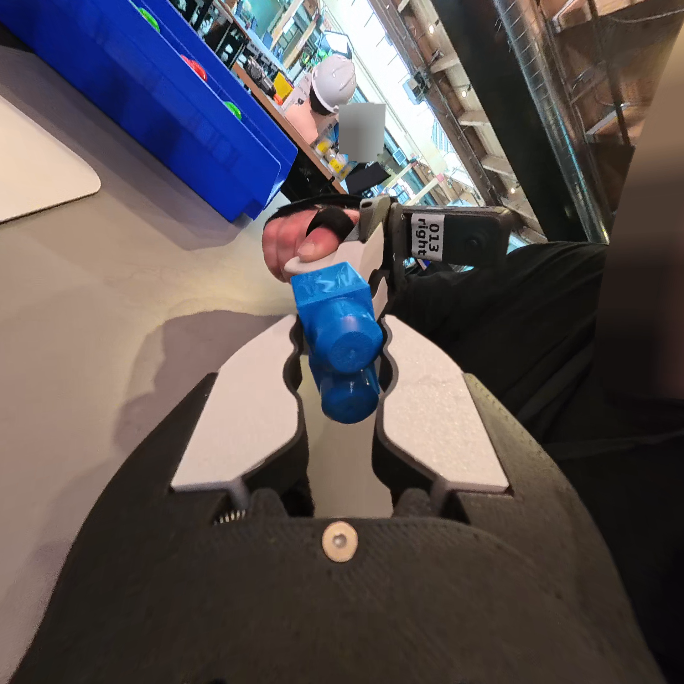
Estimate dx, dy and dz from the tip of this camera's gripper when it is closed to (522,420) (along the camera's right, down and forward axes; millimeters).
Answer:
(193, 94, 163)

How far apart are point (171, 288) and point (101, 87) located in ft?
0.800

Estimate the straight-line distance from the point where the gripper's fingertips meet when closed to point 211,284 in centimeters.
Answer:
19.0

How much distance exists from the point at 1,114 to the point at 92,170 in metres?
0.053

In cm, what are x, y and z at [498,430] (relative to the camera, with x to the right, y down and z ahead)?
(4.0, 2.3, 7.3)

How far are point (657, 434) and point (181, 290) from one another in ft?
1.393

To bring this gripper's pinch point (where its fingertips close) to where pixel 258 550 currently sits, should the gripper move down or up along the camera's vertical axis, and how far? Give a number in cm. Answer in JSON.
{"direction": "down", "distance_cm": 4.5}

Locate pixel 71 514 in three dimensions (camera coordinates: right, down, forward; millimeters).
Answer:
(-115, 73, 122)

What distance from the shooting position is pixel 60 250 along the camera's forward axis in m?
0.185

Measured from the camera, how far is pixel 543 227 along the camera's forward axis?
427.5 cm

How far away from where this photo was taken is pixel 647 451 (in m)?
0.249

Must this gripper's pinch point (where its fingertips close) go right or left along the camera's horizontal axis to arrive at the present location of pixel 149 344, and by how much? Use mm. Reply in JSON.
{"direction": "left", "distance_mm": 130}

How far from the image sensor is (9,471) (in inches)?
4.57

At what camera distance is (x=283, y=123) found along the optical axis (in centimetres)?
138.9

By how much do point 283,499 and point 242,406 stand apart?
152mm

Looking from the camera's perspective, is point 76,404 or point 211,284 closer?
point 76,404

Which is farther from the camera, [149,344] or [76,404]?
[149,344]

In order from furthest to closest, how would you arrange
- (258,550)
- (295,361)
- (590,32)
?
(590,32), (295,361), (258,550)

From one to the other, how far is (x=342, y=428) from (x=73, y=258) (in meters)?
0.258

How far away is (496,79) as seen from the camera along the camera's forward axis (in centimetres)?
326.8

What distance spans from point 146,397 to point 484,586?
19.0 cm

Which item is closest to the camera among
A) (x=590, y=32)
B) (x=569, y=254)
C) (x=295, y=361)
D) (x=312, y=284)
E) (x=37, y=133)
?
(x=295, y=361)

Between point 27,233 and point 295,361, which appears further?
point 27,233

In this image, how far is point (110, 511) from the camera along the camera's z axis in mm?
57

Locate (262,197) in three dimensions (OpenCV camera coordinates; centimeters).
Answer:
(-9.7, -17.7, 35.2)

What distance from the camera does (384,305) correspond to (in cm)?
22.9

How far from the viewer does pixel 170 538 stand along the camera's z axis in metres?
0.053
